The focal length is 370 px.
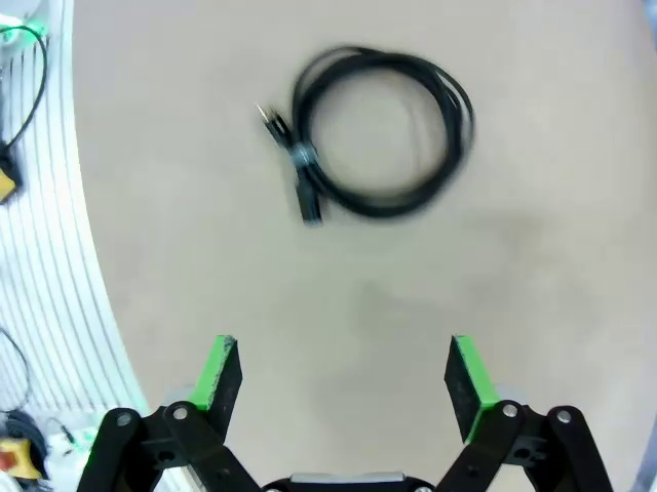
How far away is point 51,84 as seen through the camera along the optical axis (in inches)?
15.29

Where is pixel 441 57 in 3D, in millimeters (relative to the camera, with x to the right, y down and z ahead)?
(88, -155, 252)

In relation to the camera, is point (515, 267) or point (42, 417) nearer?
point (515, 267)

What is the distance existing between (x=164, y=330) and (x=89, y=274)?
244 mm

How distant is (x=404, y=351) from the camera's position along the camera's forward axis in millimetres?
298

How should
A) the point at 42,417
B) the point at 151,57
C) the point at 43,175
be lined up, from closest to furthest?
the point at 151,57, the point at 43,175, the point at 42,417

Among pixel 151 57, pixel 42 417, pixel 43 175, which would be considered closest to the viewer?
pixel 151 57

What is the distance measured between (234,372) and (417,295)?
0.19 m

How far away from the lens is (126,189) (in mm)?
272

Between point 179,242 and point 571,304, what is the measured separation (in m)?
0.35

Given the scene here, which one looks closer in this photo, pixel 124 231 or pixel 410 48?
pixel 410 48

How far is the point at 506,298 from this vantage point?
0.29 meters

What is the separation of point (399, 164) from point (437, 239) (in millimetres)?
65

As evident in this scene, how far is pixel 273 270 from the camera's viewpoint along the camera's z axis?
0.936ft

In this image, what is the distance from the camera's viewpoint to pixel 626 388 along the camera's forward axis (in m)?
0.31

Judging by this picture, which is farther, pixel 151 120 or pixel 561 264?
pixel 561 264

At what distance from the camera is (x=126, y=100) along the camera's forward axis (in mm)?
258

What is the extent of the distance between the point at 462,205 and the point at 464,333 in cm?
10.8

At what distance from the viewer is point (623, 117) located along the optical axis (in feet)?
0.84

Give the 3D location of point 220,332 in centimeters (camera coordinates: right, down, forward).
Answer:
(-9.2, 6.6, 29.5)

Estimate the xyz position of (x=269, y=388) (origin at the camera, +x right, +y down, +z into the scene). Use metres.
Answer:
(-0.053, 0.118, 0.305)

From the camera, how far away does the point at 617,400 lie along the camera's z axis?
0.32 meters

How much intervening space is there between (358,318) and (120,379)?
40.5 centimetres
